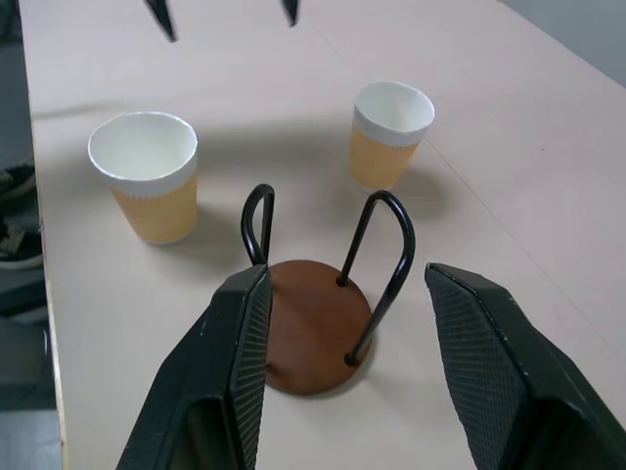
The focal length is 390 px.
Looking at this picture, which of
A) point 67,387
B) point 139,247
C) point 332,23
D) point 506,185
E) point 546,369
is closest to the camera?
point 546,369

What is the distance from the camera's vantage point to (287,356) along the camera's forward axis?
27.6 centimetres

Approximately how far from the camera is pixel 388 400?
271 millimetres

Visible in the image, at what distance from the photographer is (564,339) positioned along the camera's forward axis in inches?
12.60

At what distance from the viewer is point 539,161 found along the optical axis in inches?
17.67

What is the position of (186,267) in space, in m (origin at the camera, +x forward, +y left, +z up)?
(0.318, 0.100, -0.027)

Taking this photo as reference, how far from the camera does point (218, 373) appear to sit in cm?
6.3

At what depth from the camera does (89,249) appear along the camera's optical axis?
31.6cm

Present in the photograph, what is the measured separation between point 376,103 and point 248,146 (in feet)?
0.446

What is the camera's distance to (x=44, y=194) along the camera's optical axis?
1.118ft

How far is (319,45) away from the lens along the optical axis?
0.536 metres

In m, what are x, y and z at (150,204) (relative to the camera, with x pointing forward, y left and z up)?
(0.275, 0.112, 0.022)

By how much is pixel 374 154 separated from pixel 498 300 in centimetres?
28.3

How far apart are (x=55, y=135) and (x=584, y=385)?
1.494 ft

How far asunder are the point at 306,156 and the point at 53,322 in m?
0.268

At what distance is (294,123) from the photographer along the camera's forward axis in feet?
1.421

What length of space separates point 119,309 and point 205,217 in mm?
105

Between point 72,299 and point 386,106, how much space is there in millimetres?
313

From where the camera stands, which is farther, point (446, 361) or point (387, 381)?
point (387, 381)

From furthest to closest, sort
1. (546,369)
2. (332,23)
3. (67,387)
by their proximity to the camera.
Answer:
(332,23), (67,387), (546,369)

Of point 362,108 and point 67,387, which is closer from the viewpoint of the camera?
point 67,387

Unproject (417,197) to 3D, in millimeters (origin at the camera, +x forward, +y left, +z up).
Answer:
(392, -112, 38)

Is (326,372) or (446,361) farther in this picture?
(326,372)
